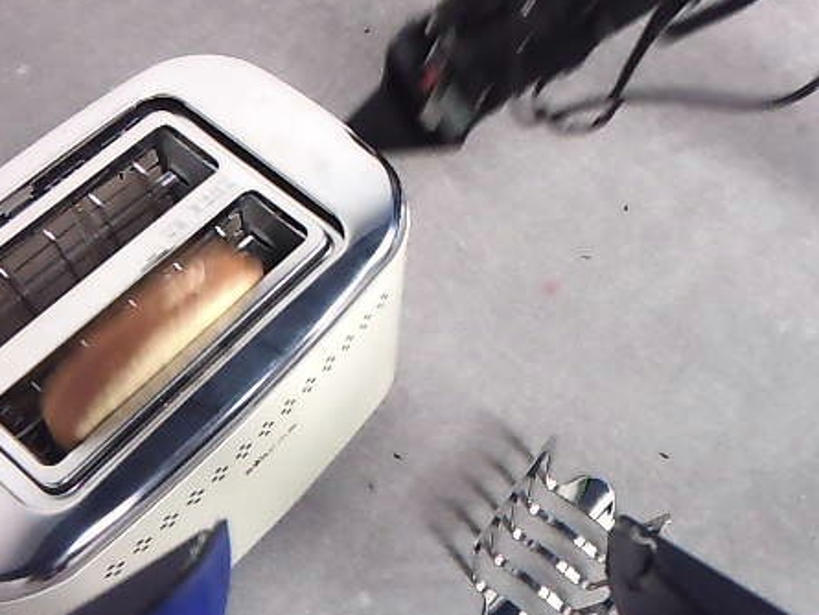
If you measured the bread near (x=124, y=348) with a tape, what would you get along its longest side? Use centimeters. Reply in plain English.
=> In the real world, the longest dimension of the bread near (x=124, y=348) is about 10.1cm.
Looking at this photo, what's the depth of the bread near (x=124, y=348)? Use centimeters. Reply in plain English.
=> From where the picture was taken, the bread near (x=124, y=348) is about 32.1cm away.
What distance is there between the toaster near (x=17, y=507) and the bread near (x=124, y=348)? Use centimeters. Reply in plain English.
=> Straight-line distance, the toaster near (x=17, y=507) to the bread near (x=124, y=348): 6.9cm.
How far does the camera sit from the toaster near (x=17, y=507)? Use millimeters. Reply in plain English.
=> The toaster near (x=17, y=507) sits 305mm from the camera.
